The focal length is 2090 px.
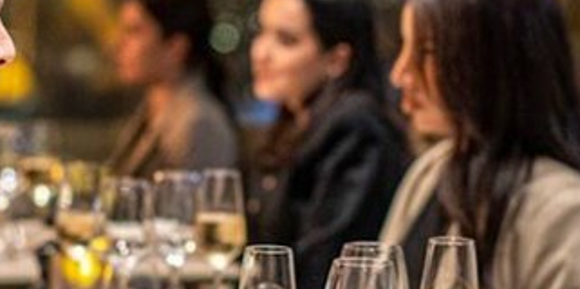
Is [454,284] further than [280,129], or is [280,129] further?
[280,129]

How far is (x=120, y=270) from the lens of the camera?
388 centimetres

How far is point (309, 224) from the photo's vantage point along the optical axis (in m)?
5.35

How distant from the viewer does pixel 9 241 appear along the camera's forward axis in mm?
5122

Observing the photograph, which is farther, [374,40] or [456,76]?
[374,40]

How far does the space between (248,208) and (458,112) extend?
71.6 inches

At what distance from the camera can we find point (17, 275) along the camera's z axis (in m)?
4.79

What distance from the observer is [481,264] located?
397 cm

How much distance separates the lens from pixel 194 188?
4020mm

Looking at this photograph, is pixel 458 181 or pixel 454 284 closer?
pixel 454 284

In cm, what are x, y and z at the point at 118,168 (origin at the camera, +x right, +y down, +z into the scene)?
(-56, 8, 674)

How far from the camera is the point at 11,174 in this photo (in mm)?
5462

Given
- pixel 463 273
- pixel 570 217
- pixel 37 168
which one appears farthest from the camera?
pixel 37 168

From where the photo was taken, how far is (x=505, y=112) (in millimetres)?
4072

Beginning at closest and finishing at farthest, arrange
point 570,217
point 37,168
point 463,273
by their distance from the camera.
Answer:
point 463,273
point 570,217
point 37,168

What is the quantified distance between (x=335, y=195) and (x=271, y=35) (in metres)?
0.62

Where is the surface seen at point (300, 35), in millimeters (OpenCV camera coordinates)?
(29, -297, 5668)

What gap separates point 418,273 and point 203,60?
106 inches

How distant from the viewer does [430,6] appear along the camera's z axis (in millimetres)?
4163

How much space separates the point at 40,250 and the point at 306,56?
155 cm

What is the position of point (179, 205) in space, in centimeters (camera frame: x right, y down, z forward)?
(-21, 12, 399)

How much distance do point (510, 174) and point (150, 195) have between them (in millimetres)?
690

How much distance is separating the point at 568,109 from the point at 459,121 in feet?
0.72
